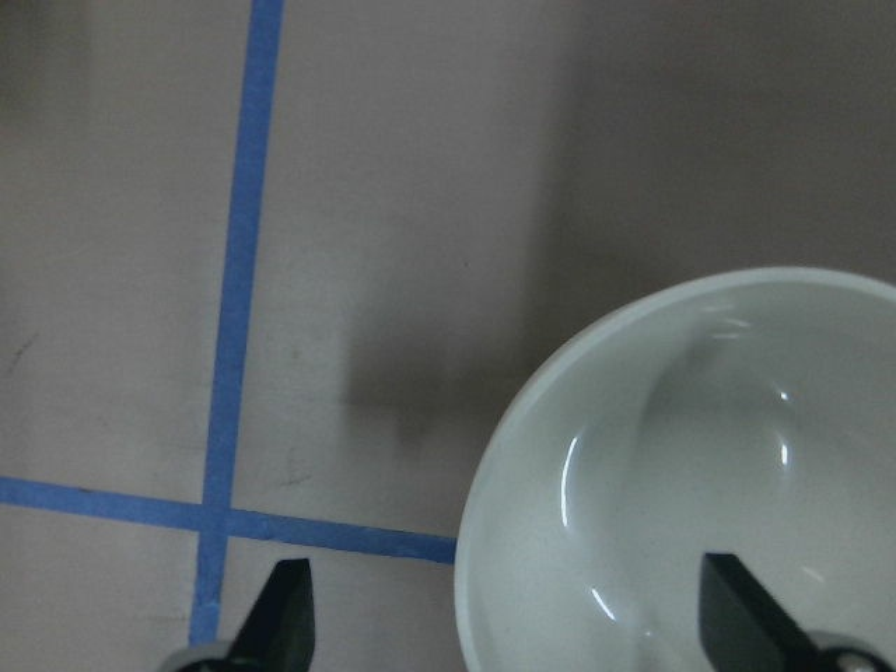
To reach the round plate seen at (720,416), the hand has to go right.
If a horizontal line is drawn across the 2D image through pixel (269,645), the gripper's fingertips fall above it.
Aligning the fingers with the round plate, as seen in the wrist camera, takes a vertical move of 1 in up.
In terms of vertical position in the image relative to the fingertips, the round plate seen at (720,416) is further up.
